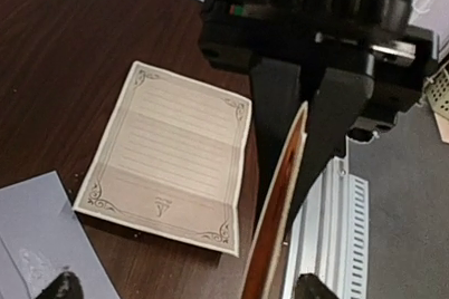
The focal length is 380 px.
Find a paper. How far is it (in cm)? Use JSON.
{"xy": [165, 171], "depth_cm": 46.1}
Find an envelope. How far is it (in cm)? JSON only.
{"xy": [21, 235], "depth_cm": 35.8}
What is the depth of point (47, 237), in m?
0.367
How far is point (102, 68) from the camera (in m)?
0.534
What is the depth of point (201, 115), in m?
0.530
